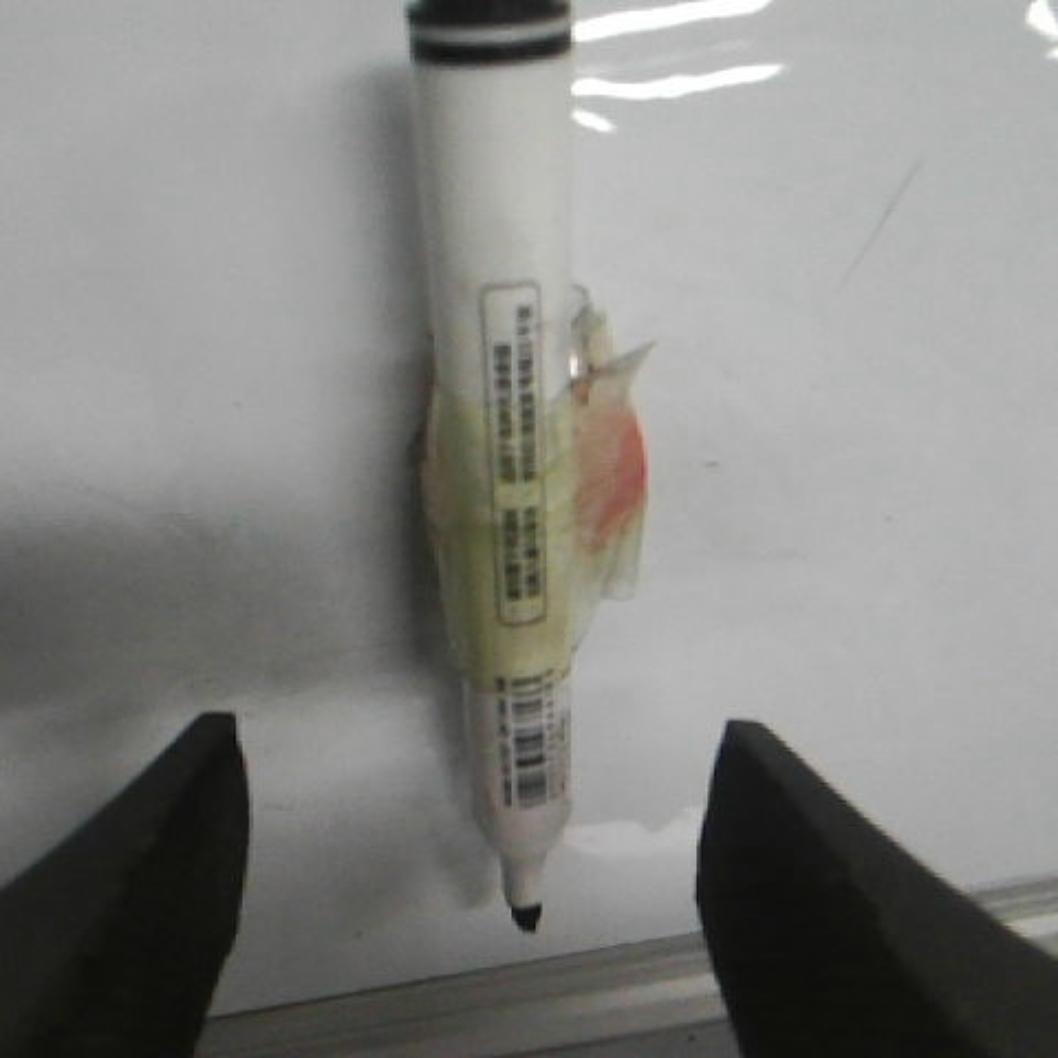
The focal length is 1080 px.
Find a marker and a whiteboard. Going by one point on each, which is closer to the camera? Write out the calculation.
Marker: pixel (488, 56), depth ≈ 9.6 cm
Whiteboard: pixel (102, 369), depth ≈ 13.1 cm
Comparison: 9.6 < 13.1
Answer: marker
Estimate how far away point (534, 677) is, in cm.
12.9
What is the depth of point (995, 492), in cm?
15.2
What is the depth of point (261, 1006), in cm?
18.6
